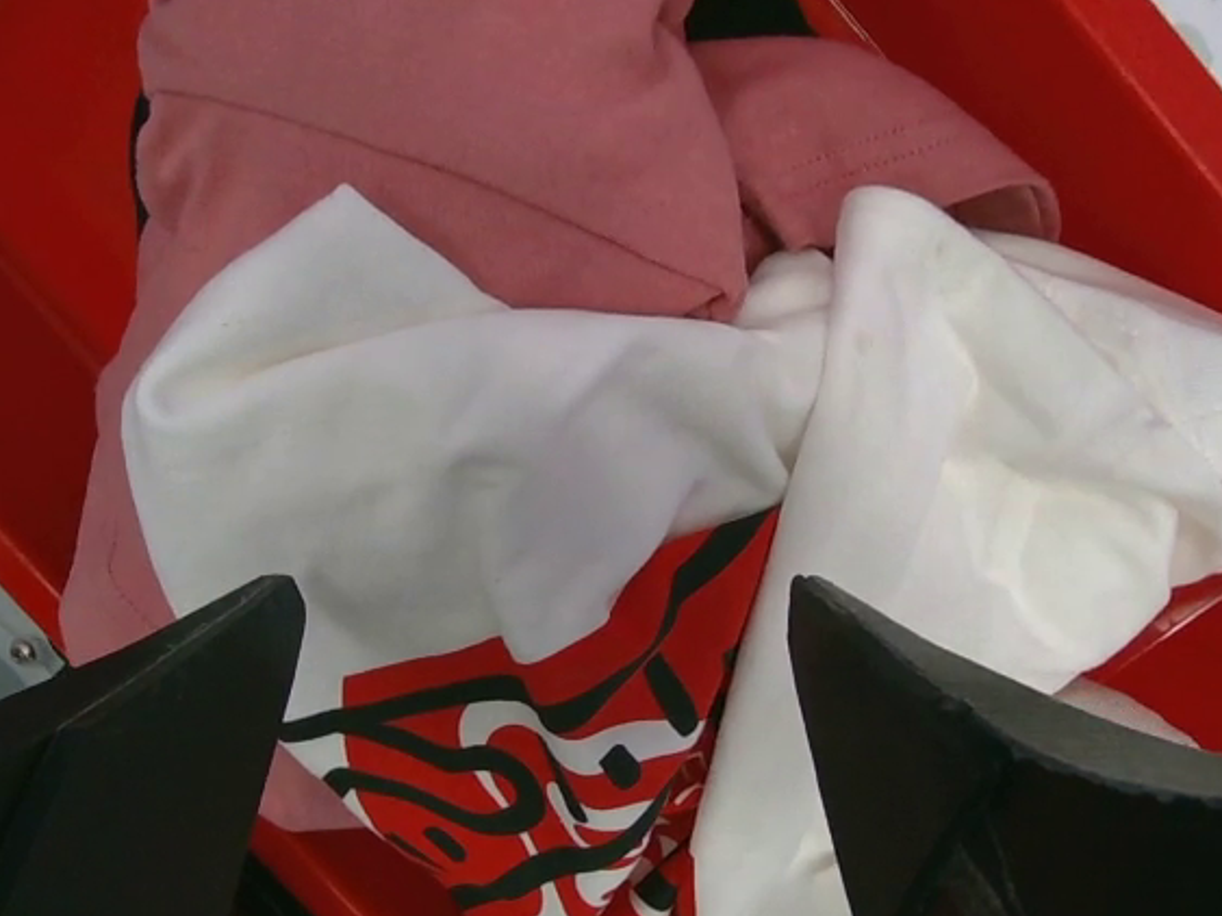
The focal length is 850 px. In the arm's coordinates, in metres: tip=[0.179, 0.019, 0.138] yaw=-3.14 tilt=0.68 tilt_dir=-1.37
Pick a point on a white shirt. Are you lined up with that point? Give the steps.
White shirt: pixel (530, 406)
Spot straight below the gripper: (558, 564)
Offset right in the picture ≈ -0.005 m
Offset up in the picture ≈ 0.031 m
Picture right, in the arm's axes = (cos(yaw), sin(yaw)) = (cos(-3.14), sin(-3.14)) = (-1.000, -0.002)
Picture up, in the arm's axes = (-sin(yaw), cos(yaw)) = (0.002, -1.000)
Move = offset right × picture right + offset up × picture up = -0.005 × (-1.000, -0.002) + 0.031 × (0.002, -1.000) = (0.005, -0.031) m
Goal = tip + move = (0.179, 0.019) + (0.005, -0.031) = (0.184, -0.012) m
Distance to move = √(0.005² + (-0.031)²) = 0.031 m
Lined up (within 0.02 m)? 0.031 ≥ 0.02, so no
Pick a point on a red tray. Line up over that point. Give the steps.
Red tray: pixel (9, 168)
Spot straight below the gripper: (558, 564)
Offset right in the picture ≈ -0.205 m
Offset up in the picture ≈ 0.093 m
Picture right, in the arm's axes = (cos(yaw), sin(yaw)) = (cos(-3.14), sin(-3.14)) = (-1.000, -0.002)
Picture up, in the arm's axes = (-sin(yaw), cos(yaw)) = (0.002, -1.000)
Move = offset right × picture right + offset up × picture up = -0.205 × (-1.000, -0.002) + 0.093 × (0.002, -1.000) = (0.205, -0.093) m
Goal = tip + move = (0.179, 0.019) + (0.205, -0.093) = (0.384, -0.074) m
Distance to move = √(0.205² + (-0.093)²) = 0.225 m
Lined up before moving (within 0.02 m)? 0.225 ≥ 0.02, so no
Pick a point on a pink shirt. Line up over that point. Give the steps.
Pink shirt: pixel (465, 124)
Spot straight below the gripper: (558, 564)
Offset right in the picture ≈ -0.021 m
Offset up in the picture ≈ 0.084 m
Picture right, in the arm's axes = (cos(yaw), sin(yaw)) = (cos(-3.14), sin(-3.14)) = (-1.000, -0.002)
Picture up, in the arm's axes = (-sin(yaw), cos(yaw)) = (0.002, -1.000)
Move = offset right × picture right + offset up × picture up = -0.021 × (-1.000, -0.002) + 0.084 × (0.002, -1.000) = (0.021, -0.084) m
Goal = tip + move = (0.179, 0.019) + (0.021, -0.084) = (0.200, -0.065) m
Distance to move = √(0.021² + (-0.084)²) = 0.087 m
Lined up before moving (within 0.02 m)? 0.087 ≥ 0.02, so no
